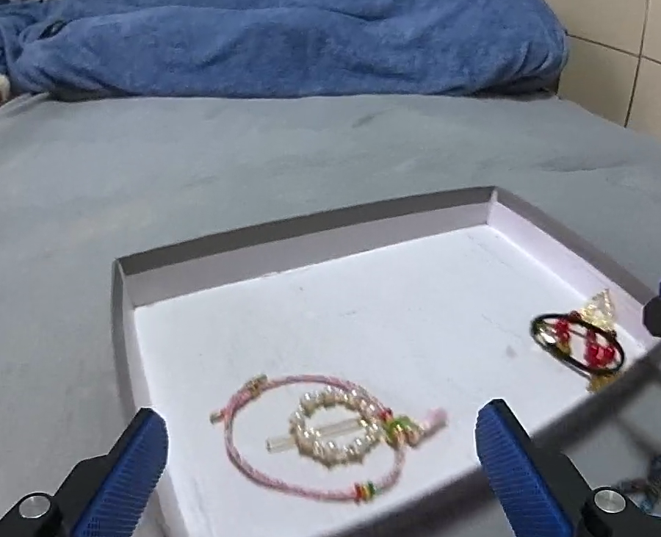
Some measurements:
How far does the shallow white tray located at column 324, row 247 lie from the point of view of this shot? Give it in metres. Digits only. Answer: 0.305
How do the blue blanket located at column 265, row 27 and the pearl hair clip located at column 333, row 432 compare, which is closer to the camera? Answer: pearl hair clip
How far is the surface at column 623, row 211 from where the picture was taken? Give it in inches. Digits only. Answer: 17.4
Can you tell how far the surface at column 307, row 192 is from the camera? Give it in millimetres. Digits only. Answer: 416
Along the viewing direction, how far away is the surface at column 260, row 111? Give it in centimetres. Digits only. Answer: 66.7
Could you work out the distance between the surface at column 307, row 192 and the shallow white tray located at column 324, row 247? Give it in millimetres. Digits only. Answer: 125
